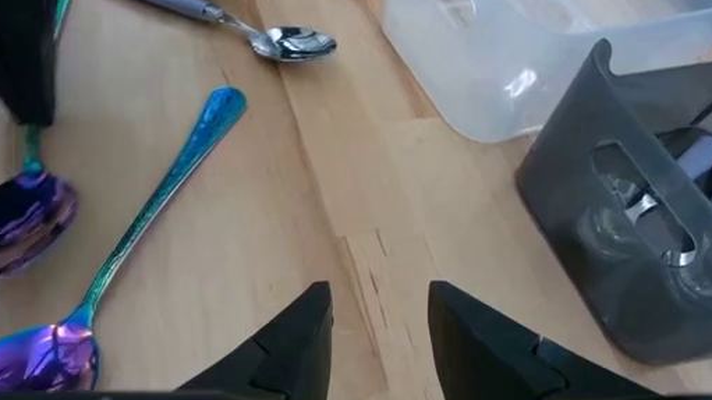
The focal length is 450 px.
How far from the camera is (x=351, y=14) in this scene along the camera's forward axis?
30.9 centimetres

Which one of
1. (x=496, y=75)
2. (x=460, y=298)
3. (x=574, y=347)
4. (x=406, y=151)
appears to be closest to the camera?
(x=460, y=298)

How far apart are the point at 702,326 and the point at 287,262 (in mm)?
167

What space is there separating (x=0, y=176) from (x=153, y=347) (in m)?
0.108

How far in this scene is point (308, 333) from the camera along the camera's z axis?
7.4 cm

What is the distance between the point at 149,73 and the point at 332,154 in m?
0.110

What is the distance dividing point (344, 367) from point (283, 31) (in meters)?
0.192

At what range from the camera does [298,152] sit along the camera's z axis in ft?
0.778

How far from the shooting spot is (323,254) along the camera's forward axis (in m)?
0.209

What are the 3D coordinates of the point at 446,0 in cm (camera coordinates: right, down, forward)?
(4.8, -10.7, 24.7)

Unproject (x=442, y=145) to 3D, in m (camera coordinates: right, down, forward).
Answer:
(0.049, -0.031, 0.262)

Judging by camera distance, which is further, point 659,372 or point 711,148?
point 711,148

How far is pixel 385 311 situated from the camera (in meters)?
0.200

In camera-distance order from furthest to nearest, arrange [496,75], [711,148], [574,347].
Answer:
1. [711,148]
2. [496,75]
3. [574,347]

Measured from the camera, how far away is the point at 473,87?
250 millimetres

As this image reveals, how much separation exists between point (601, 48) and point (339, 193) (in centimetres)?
13.3

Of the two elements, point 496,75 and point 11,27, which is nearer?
point 11,27

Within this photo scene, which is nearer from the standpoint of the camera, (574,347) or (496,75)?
(574,347)

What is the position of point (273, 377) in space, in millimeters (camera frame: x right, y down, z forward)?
(-11, 24, 60)

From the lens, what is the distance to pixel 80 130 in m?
0.217

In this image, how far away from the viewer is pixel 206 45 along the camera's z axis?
0.265 meters

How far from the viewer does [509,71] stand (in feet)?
0.737

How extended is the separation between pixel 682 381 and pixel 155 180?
26.7 cm
